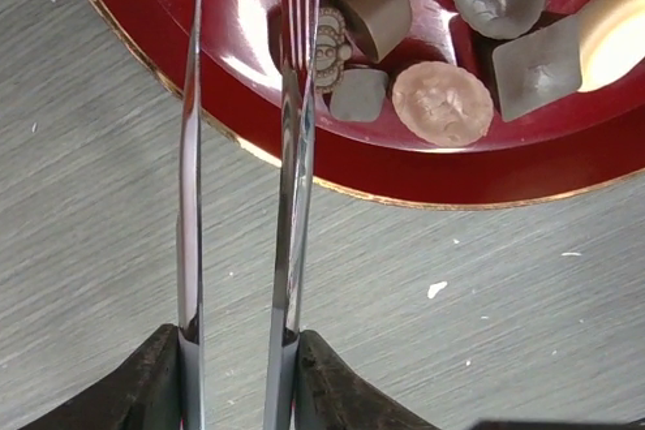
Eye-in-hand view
I need to move sideways to line up with the chocolate at (441, 97), and the move is 2.6 inches right.
The TCP must translate sideways to align with the plate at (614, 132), by 5.6 inches right.
The estimated depth of the plate from the camera is 8.2 inches.
